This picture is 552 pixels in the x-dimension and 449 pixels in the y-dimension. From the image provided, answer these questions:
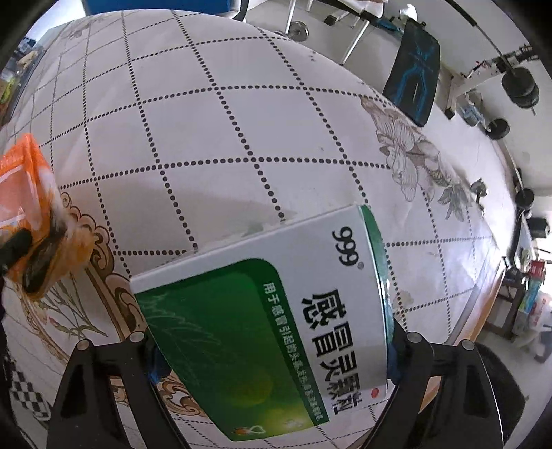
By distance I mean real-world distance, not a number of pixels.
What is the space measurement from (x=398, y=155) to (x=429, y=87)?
1220 mm

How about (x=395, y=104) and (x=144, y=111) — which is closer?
(x=144, y=111)

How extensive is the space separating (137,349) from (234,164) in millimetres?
112

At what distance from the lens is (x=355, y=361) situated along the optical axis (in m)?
0.06

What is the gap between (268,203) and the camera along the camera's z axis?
0.423 ft

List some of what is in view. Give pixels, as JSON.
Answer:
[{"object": "bag", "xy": [24, 187]}]

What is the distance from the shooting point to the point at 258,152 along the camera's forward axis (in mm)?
126

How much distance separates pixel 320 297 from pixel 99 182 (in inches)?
6.54

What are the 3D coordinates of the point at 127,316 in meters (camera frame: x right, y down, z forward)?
(-0.111, 0.062, 0.126)

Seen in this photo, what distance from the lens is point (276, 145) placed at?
0.13 metres

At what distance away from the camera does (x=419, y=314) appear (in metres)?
0.14

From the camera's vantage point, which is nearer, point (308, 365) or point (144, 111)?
point (308, 365)

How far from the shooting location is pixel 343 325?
6.2cm

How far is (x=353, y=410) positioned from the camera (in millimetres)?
66

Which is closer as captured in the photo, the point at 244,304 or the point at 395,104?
the point at 244,304

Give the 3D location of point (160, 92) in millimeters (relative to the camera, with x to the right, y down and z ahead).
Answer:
(-84, -106, 116)

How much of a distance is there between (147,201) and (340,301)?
127 mm

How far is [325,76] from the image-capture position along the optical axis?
12.6cm
